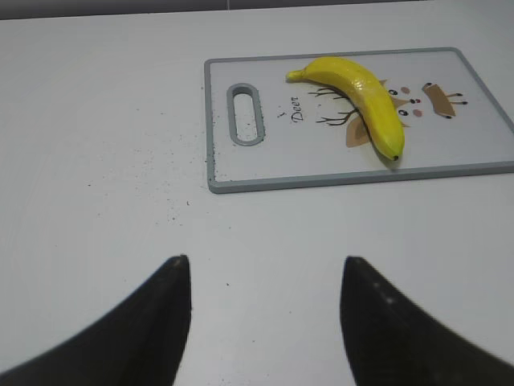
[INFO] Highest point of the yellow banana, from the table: 37 mm
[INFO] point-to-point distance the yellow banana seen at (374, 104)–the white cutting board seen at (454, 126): 102 mm
